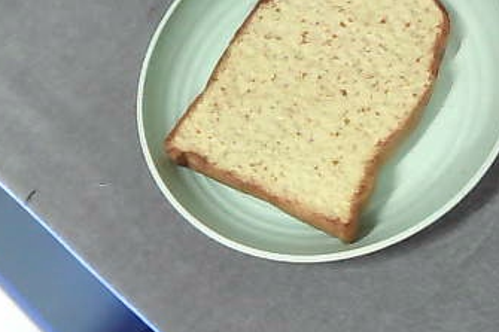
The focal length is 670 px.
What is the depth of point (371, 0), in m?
0.366
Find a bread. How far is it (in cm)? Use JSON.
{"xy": [318, 85], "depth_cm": 36.1}
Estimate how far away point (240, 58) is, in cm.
37.7
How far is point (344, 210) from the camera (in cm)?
33.3
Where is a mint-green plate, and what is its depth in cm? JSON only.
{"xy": [458, 140], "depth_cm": 34.5}
